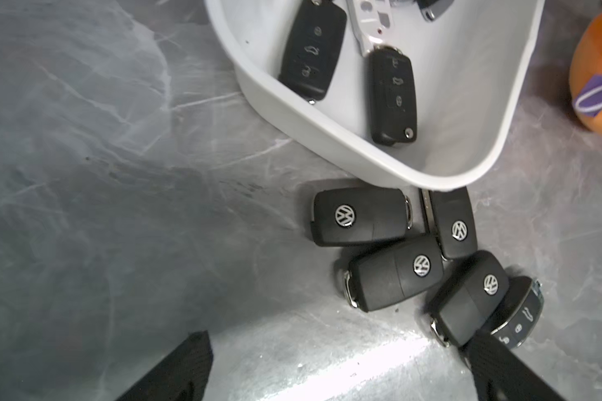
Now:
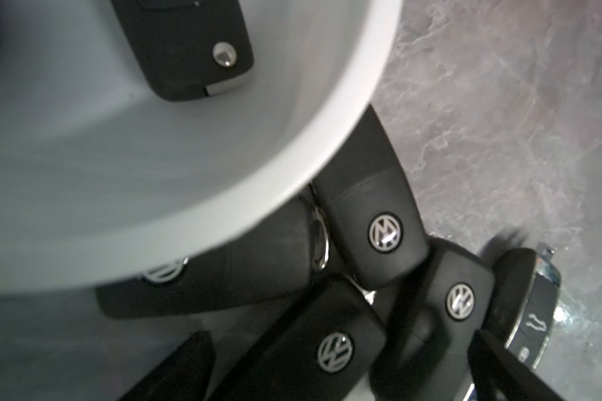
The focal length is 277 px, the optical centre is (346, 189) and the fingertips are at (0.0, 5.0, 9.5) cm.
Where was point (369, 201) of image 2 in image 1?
[456, 212]
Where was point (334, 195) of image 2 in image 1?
[439, 203]
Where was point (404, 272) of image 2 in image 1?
[464, 257]
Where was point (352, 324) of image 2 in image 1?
[433, 257]
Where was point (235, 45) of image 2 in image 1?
[413, 131]
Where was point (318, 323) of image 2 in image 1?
[418, 248]
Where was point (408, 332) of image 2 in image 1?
[459, 289]
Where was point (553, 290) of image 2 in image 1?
[539, 299]
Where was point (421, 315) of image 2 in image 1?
[467, 281]
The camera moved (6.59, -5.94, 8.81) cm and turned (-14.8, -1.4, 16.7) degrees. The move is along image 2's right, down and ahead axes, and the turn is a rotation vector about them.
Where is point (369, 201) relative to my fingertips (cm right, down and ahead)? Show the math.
Match in image 1: (456, 212)
Lens distortion: small
Corrected for the turn = (456, 212) rotated by (14.8, 1.4, -16.7) degrees = (458, 106)
Disparity in y = 106 − 201 = -95 px
Pixels from centre = 106 − 189 = -83 px
Depth = (focal length × move down − pixels from centre × move ahead) ÷ disparity = (277 × (-5.94) − (-83) × 8.81) ÷ (-95) = (-1645.38 − (-731.23)) ÷ (-95) = -914.15 ÷ (-95) = 9.6 cm
Right of the camera = (x − centre x) × depth ÷ focal length = (369 − 346) × 9.6 ÷ 277 = 0.8 cm
Down from the camera = (y − centre y) × depth ÷ focal length = (201 − 189) × 9.6 ÷ 277 = 0.4 cm
From the fingertips = (right, down, depth) − fingertips = (0.8, 0.4, 9.6) − (0.0, 5.0, 9.5) = (0.8, -4.6, 0.1) cm
Between the fingers? no
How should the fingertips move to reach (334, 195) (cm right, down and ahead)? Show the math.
Match in image 1: (439, 203)
Lens distortion: small
Corrected for the turn = (439, 203) rotated by (14.8, 1.4, -16.7) degrees = (439, 101)
Disparity in x = 439 − 334 = 105 px
Pixels from centre = 439 − 346 = 93 px
Depth = (focal length × move right − pixels from centre × move ahead) ÷ disparity = (277 × 6.59 − 93 × 8.81) ÷ 105 = (1825.43 − 819.33) ÷ 105 = 1006.1 ÷ 105 = 9.6 cm
Right of the camera = (x − centre x) × depth ÷ focal length = (334 − 346) × 9.6 ÷ 277 = -0.4 cm
Down from the camera = (y − centre y) × depth ÷ focal length = (195 − 189) × 9.6 ÷ 277 = 0.2 cm
From the fingertips = (right, down, depth) − fingertips = (-0.4, 0.2, 9.6) − (0.0, 5.0, 9.5) = (-0.4, -4.8, 0.1) cm
Between the fingers? no
